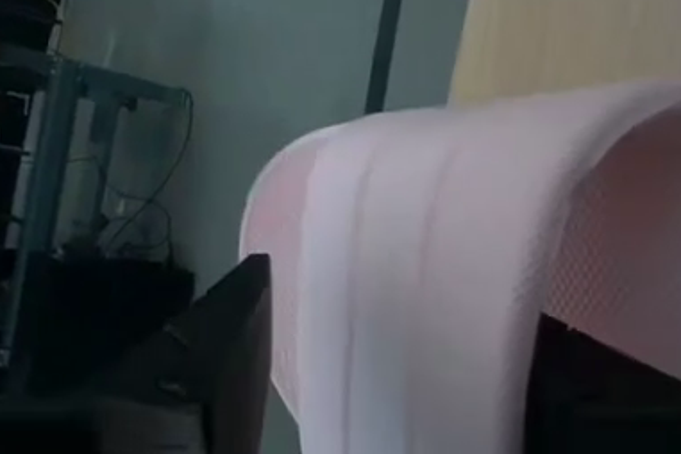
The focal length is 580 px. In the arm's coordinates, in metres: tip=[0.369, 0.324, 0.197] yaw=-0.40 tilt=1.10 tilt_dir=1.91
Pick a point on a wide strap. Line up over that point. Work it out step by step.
Wide strap: at (437, 270)
Spot straight below the gripper: (348, 287)
Error right in the picture: about 0.028 m
Error up in the picture: about -0.003 m
Picture right, in the arm's axes = (cos(yaw), sin(yaw)) = (cos(-0.40), sin(-0.40)) = (0.921, -0.389)
Picture up, in the arm's axes = (-sin(yaw), cos(yaw)) = (0.389, 0.921)
Move = error right * picture right + error up * picture up = 0.028 * (0.921, -0.389) + (-0.003) * (0.389, 0.921) = (0.025, -0.014) m
Target = tip + move = (0.369, 0.324) + (0.025, -0.014) = (0.394, 0.310) m
Distance to move = sqrt(0.025^2 + (-0.014)^2) = 0.029 m
Lined up already (within 0.02 m)? 0.029 >= 0.02, so no
